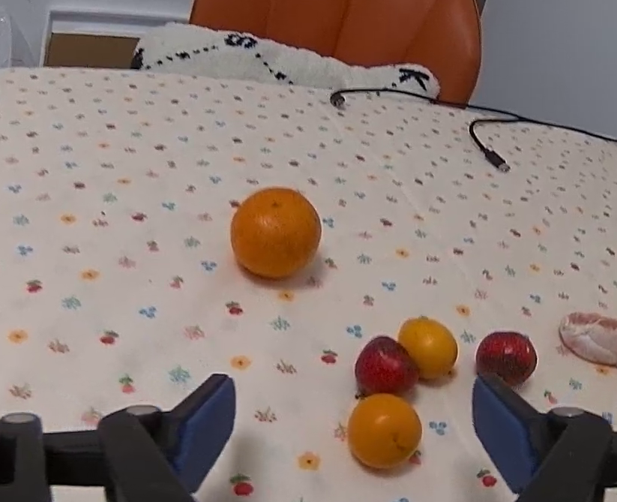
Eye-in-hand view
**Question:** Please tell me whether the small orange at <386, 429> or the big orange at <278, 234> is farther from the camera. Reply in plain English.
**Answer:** Between the small orange at <386, 429> and the big orange at <278, 234>, the greater distance from the camera belongs to the big orange.

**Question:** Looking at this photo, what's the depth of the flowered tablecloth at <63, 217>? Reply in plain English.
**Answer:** From where the picture was taken, the flowered tablecloth at <63, 217> is about 26.8 centimetres away.

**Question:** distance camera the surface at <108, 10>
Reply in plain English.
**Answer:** Looking through the camera, the surface at <108, 10> is about 148.8 centimetres away.

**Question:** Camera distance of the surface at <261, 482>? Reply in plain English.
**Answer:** From the lens, the surface at <261, 482> is about 17.2 centimetres away.

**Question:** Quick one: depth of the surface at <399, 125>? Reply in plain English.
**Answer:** Seen from the camera, the surface at <399, 125> lies at a depth of 48.4 centimetres.

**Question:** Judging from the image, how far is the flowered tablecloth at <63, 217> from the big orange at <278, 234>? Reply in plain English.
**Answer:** Going straight from the flowered tablecloth at <63, 217> to the big orange at <278, 234> covers 11.6 centimetres.

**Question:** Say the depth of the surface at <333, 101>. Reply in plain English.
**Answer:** The estimated depth of the surface at <333, 101> from the camera is 49.1 centimetres.

